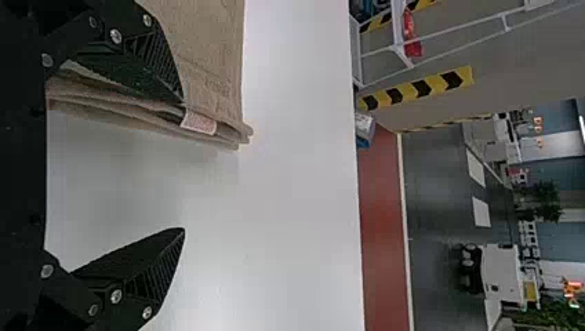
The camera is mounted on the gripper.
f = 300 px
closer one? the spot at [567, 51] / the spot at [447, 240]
The spot at [567, 51]
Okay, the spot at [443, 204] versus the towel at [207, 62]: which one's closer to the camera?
The towel at [207, 62]
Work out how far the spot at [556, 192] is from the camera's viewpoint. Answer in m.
11.77 metres
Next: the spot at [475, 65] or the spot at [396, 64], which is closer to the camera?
The spot at [475, 65]
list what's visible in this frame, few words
black gripper fingers, folded tan cloth, white table, striped barrier, plants
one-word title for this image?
Gripping
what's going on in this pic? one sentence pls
A black two-finger gripper is at a folded tan cloth on a white surface, with a large indoor workspace seen sideways in the background.
